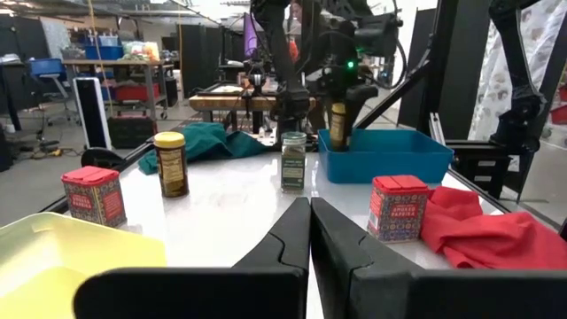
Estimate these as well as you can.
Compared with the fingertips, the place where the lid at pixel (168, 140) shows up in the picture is higher.
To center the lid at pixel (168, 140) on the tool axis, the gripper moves 8 inches left and 3 inches down.
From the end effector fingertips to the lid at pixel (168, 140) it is 17 inches.
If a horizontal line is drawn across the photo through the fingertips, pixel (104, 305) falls below it.
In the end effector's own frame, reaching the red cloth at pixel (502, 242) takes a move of 10 inches right, 6 inches down and 8 inches forward.
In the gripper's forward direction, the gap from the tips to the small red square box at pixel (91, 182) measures 10 inches.
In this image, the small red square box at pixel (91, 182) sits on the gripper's left.
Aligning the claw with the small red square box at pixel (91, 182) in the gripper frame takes 11 inches left and 4 inches down.
